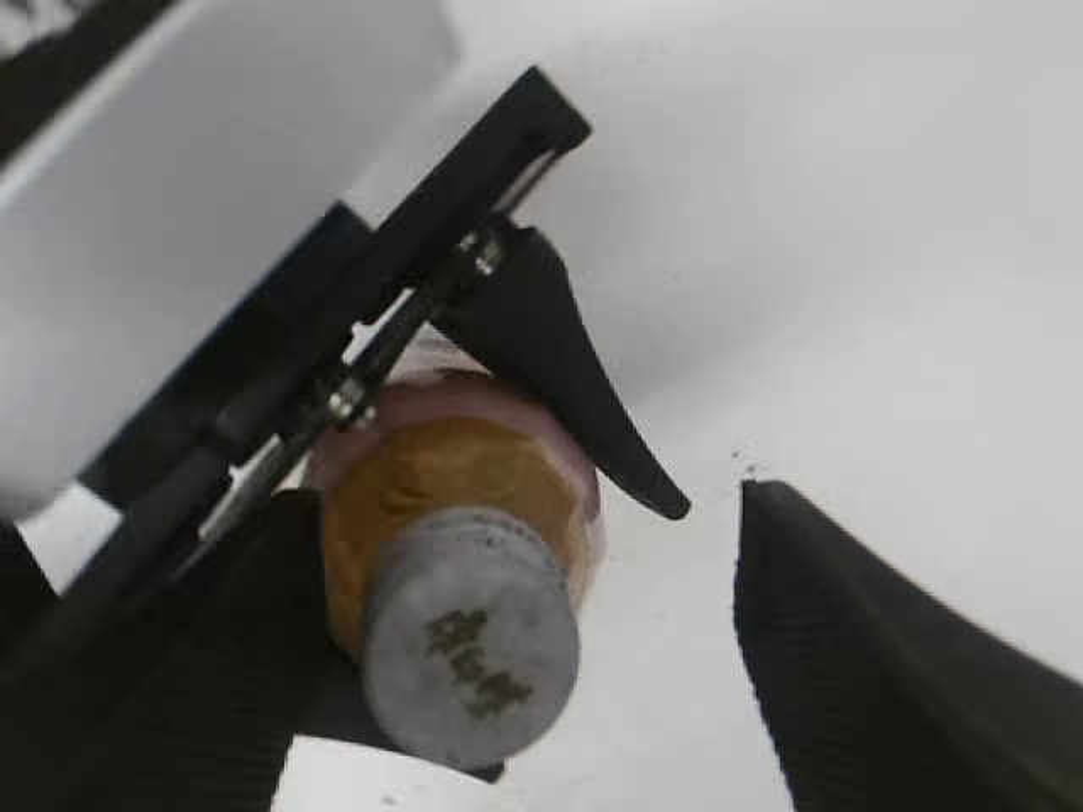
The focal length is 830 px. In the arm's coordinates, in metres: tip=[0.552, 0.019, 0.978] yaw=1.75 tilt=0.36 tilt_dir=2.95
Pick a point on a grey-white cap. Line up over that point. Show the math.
Grey-white cap: pixel (471, 635)
Going straight down, the gripper lands at: (537, 548)
Error right in the image ≈ -0.011 m
Error up in the image ≈ -0.004 m
Image right, in the arm's axes = (cos(yaw), sin(yaw)) = (cos(1.75), sin(1.75)) = (-0.178, 0.984)
Image up, in the arm's axes = (-sin(yaw), cos(yaw)) = (-0.984, -0.178)
Move = error right * image right + error up * image up = -0.011 * (-0.178, 0.984) + (-0.004) * (-0.984, -0.178) = (0.006, -0.010) m
New position = tip + move = (0.552, 0.019) + (0.006, -0.010) = (0.558, 0.009) m
Length of the move = sqrt(0.006^2 + (-0.010)^2) = 0.012 m
Lined up before the move (within 0.02 m)? 0.012 < 0.02, so yes
